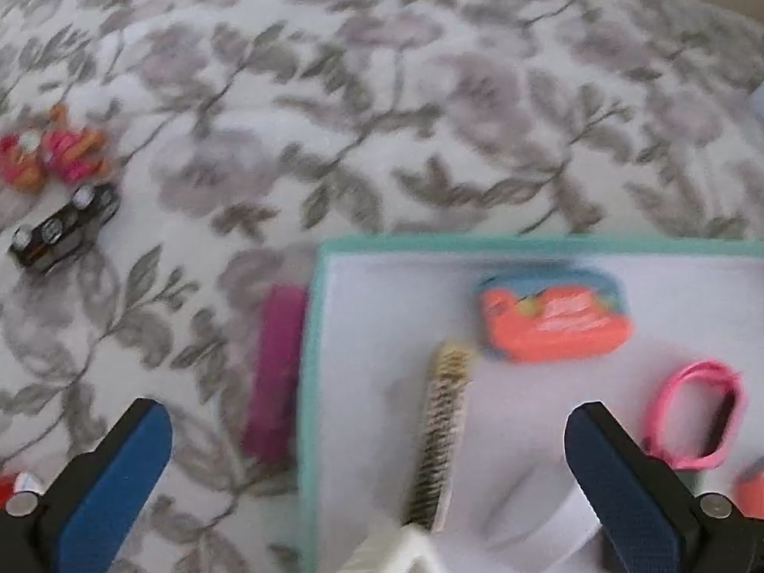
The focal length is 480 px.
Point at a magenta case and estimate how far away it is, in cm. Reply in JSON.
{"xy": [271, 408], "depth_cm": 20.0}
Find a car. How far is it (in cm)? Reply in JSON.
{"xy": [73, 226], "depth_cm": 21.6}
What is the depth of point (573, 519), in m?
0.140
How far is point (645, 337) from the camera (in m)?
0.208
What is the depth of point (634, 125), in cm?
26.0
